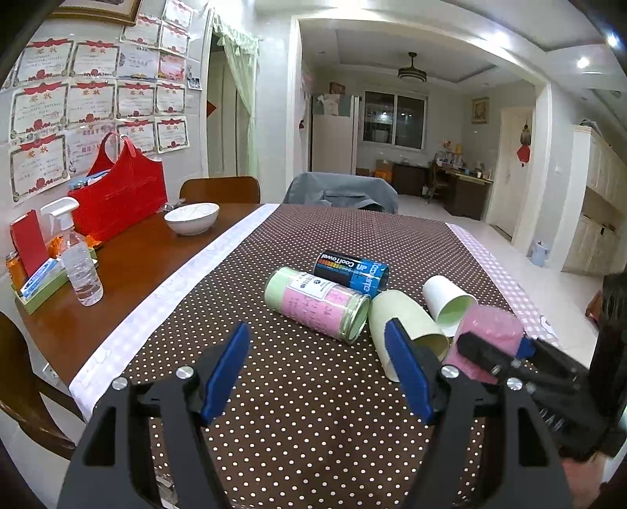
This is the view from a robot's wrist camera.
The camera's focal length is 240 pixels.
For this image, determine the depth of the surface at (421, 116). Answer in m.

3.963 metres

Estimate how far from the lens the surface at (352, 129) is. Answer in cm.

333.7 centimetres

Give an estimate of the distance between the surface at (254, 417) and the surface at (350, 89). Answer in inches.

204.3 inches

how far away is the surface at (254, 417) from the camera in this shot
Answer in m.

0.202 metres

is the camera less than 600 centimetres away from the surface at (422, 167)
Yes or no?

Yes

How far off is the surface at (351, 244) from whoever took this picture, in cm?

56.5 centimetres

